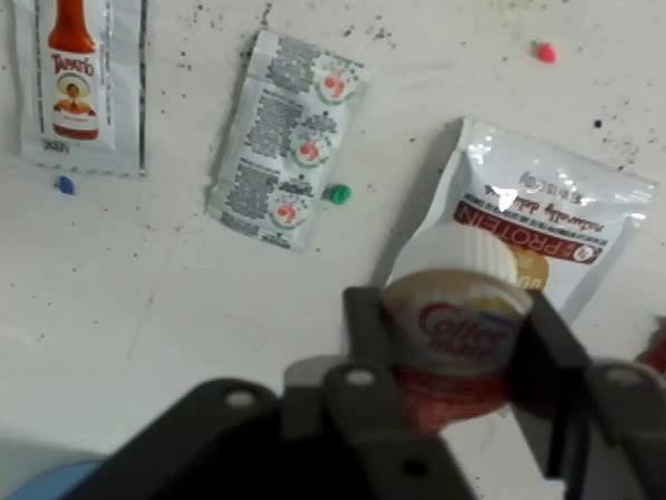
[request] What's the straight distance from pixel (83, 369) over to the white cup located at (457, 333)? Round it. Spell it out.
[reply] twenty-three centimetres
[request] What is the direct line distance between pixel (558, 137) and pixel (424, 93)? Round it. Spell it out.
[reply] five centimetres
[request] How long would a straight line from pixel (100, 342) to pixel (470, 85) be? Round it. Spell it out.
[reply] eighteen centimetres
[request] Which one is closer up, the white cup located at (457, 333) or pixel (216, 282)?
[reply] the white cup located at (457, 333)
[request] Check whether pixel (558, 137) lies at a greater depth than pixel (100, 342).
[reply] no
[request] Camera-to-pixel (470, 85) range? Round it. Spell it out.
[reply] twenty-seven centimetres
